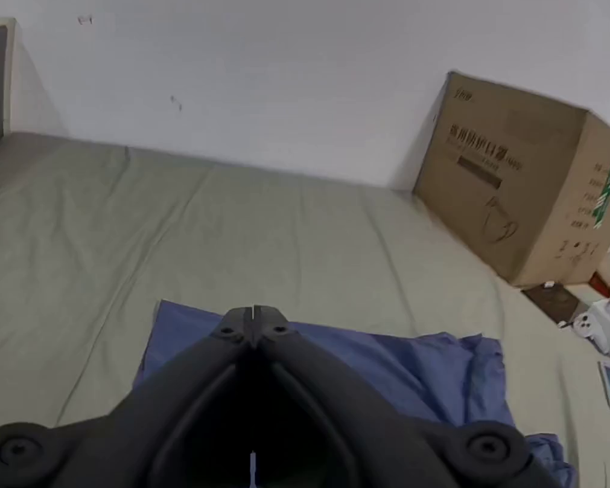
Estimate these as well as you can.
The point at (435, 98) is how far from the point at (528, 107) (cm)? Around 41.7 cm.
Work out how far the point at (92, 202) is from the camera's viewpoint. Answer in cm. The depth is 63.6 cm.
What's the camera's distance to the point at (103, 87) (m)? 0.844 m from the camera.
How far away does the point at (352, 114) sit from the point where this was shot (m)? About 1.103 m.
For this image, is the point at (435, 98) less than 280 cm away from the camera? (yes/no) yes
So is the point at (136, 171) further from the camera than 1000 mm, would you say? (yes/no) no
